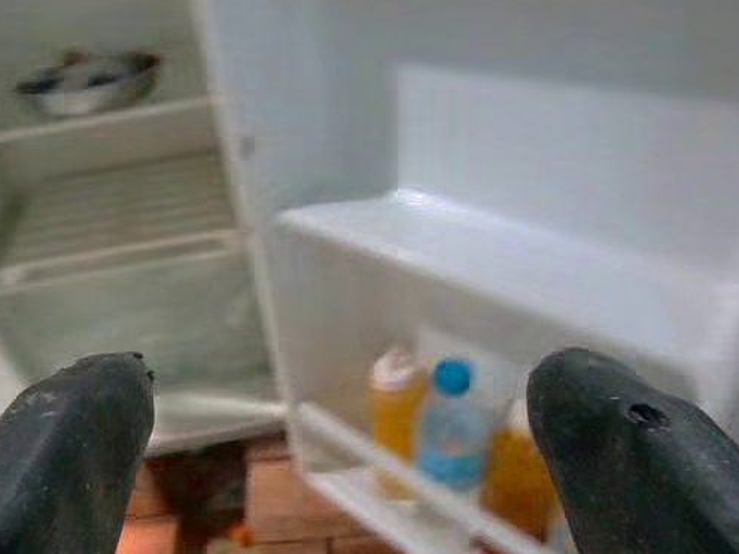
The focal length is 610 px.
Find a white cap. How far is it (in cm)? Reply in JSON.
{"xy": [397, 367], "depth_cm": 53.4}
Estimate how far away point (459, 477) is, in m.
0.500
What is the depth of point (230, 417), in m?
0.806
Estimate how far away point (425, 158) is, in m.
0.431
